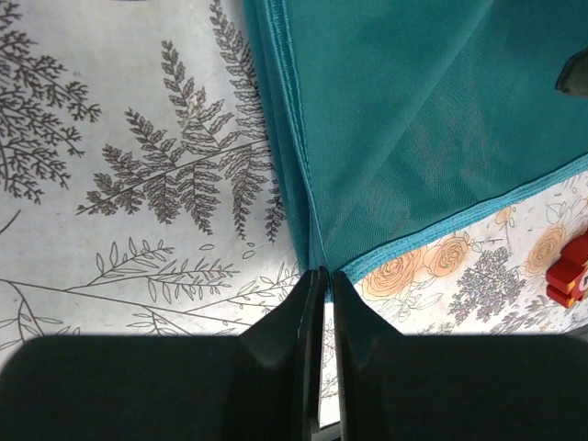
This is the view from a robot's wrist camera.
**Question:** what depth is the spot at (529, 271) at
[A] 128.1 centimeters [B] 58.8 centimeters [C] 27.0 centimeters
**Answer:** C

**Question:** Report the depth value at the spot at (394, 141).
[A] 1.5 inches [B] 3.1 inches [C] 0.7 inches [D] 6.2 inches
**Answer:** D

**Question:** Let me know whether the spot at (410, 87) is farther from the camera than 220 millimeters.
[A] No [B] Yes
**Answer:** A

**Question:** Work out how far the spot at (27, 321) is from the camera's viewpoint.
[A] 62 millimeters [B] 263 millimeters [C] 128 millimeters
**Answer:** C

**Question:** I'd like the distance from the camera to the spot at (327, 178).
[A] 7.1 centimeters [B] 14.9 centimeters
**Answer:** B

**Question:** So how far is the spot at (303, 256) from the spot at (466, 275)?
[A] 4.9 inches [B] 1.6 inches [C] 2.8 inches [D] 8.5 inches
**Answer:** A

